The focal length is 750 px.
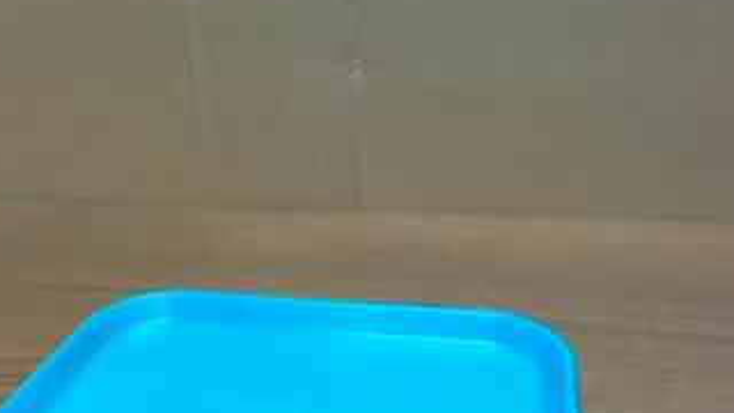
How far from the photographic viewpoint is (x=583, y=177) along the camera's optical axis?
23.73 inches

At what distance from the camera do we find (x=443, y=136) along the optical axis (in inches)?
24.31

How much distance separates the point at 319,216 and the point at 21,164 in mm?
325

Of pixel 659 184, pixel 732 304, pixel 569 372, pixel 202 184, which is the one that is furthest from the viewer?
pixel 202 184

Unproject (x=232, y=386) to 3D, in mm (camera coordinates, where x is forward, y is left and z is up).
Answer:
(420, 78, -104)

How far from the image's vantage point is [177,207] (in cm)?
68.3

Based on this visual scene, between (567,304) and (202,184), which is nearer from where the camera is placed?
(567,304)

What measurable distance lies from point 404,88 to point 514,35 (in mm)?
93

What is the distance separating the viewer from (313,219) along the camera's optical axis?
25.17 inches

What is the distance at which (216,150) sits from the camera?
0.67 meters

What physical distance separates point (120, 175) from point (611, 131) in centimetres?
44.0

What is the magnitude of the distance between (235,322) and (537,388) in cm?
19.4

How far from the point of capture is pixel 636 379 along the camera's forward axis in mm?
413

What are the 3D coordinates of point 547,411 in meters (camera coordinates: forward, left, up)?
(0.386, -0.090, -0.105)

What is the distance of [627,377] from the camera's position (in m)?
0.41

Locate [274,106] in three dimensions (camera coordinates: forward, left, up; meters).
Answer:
(0.642, 0.081, 0.086)

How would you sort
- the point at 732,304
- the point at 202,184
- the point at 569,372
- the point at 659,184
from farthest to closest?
the point at 202,184, the point at 659,184, the point at 732,304, the point at 569,372

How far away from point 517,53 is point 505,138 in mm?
67

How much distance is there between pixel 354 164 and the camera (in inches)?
25.33

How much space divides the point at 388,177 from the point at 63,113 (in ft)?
1.06

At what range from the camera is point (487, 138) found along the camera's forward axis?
2.000 feet

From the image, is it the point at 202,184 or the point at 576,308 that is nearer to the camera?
the point at 576,308

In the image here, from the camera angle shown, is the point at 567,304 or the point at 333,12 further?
the point at 333,12
